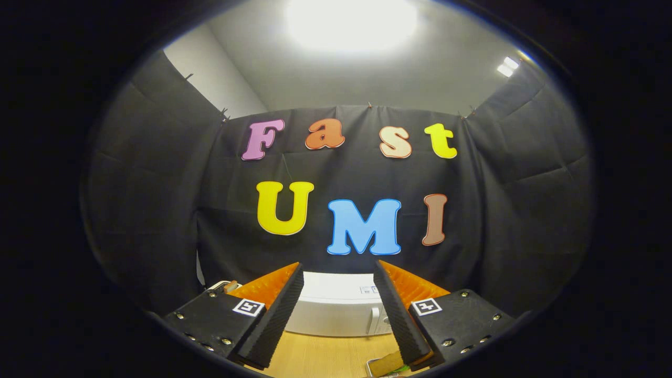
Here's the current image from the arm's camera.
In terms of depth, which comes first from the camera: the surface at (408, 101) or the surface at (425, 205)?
the surface at (425, 205)
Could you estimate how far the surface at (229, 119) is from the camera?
39.2 inches
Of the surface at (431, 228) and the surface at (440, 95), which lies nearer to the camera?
the surface at (431, 228)
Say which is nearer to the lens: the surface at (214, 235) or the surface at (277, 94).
the surface at (214, 235)
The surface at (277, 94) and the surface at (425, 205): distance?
99.7 inches
